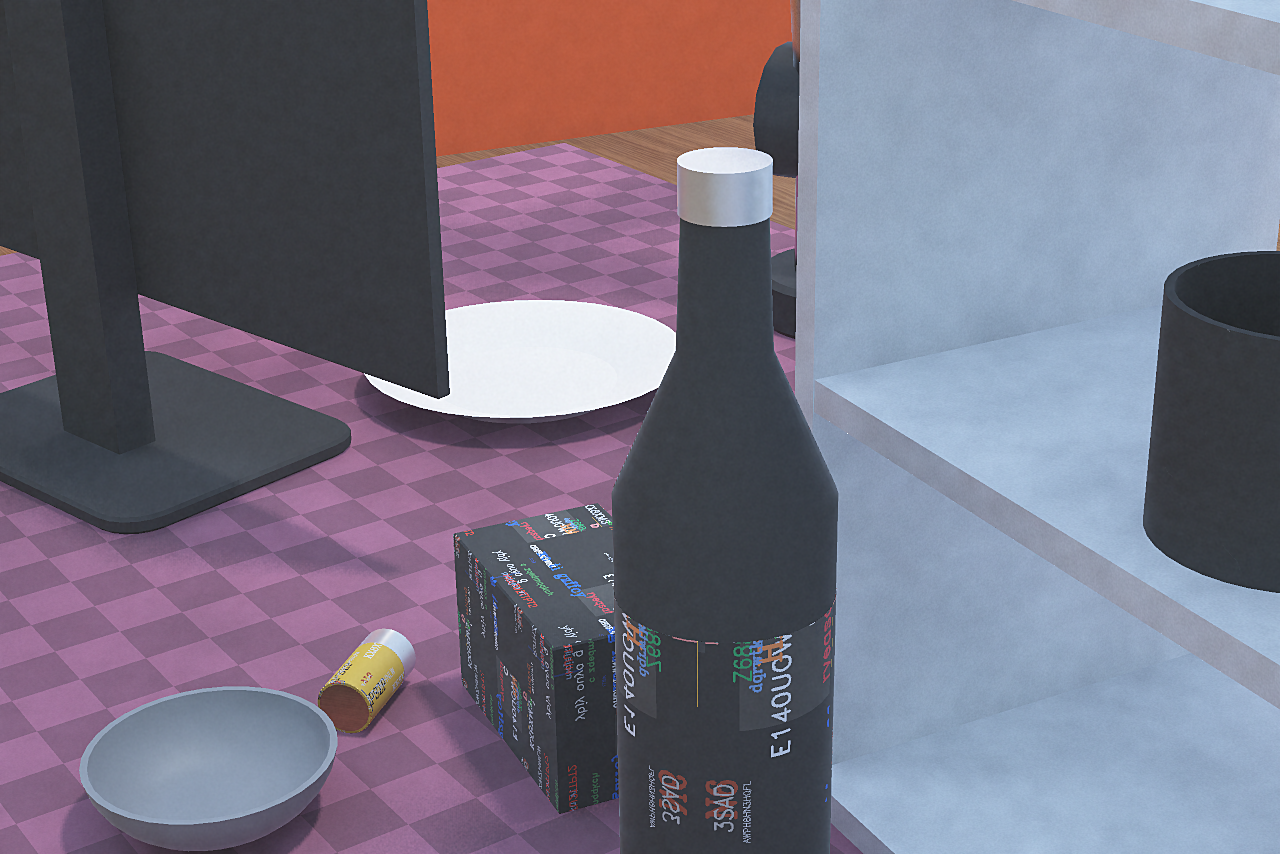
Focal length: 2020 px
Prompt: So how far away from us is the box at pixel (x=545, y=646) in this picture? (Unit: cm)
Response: 80.7

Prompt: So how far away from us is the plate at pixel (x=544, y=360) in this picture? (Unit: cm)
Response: 129.1

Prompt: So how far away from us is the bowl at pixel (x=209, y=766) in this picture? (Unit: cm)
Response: 86.0

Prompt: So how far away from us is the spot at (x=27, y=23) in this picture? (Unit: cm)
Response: 107.6

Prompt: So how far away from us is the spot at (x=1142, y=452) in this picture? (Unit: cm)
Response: 69.7

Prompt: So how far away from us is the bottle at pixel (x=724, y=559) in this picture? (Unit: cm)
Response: 64.4

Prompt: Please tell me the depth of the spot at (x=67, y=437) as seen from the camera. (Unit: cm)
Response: 117.5

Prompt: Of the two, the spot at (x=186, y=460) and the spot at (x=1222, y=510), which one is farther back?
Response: spot at (x=186, y=460)

